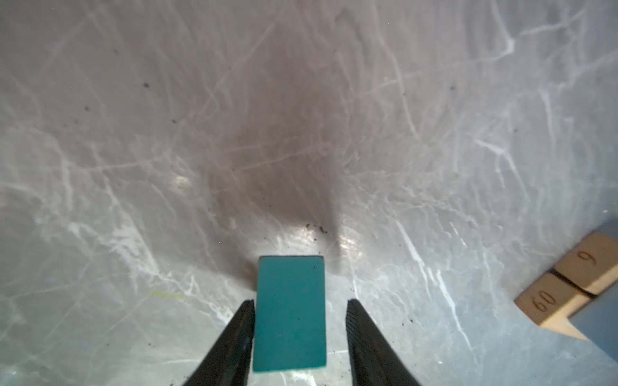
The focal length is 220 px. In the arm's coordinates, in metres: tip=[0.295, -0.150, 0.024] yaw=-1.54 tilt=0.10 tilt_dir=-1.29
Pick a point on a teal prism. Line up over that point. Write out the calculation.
Teal prism: at (290, 314)
Going straight down, the gripper lands at: (299, 314)
Error right in the picture: about -0.004 m
Error up in the picture: about 0.008 m
Picture right, in the arm's axes = (cos(yaw), sin(yaw)) = (cos(-1.54), sin(-1.54)) = (0.031, -1.000)
Picture up, in the arm's axes = (-sin(yaw), cos(yaw)) = (1.000, 0.031)
Move = error right * picture right + error up * picture up = -0.004 * (0.031, -1.000) + 0.008 * (1.000, 0.031) = (0.008, 0.004) m
New position = tip + move = (0.295, -0.150) + (0.008, 0.004) = (0.303, -0.146) m
Distance to move = sqrt(0.008^2 + 0.004^2) = 0.009 m
Lined up before the move (within 0.02 m)? 0.009 < 0.02, so yes
